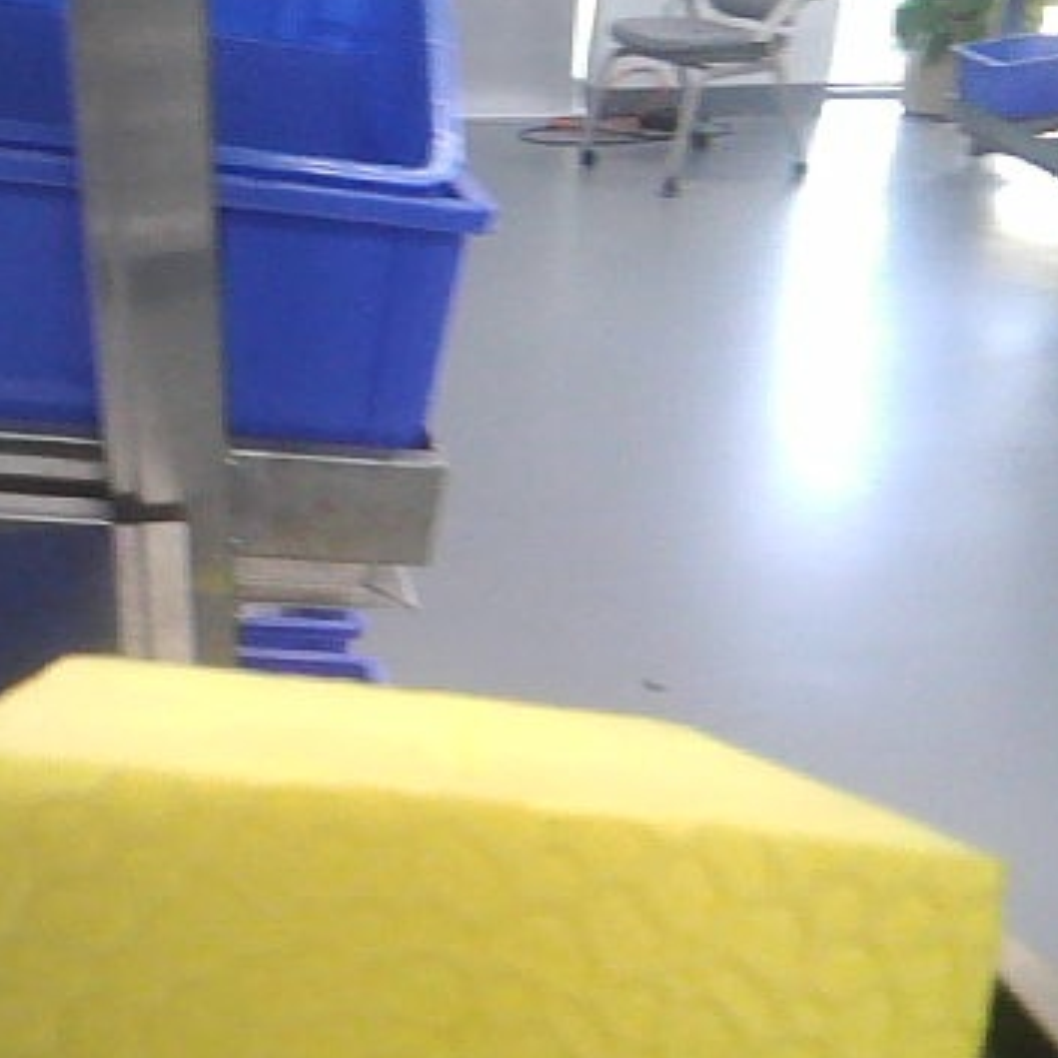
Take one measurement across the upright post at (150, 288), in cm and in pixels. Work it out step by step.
Real size ≈ 6.4 cm
Edge pixels: (89, 291), (221, 285)
Apparent size = √((221 - 89)² + (291 - 285)²) = 132 px
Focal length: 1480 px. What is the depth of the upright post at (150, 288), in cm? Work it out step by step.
Depth = focal length × real size / apparent size = 1480 × 6.4 / 132 = 71.8 cm
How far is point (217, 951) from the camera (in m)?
0.076
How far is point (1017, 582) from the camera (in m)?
2.669
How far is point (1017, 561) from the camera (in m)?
2.740
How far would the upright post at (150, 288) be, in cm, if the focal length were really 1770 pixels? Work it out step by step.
Depth = focal length × real size / apparent size = 1770 × 6.4 / 132 = 85.8 cm
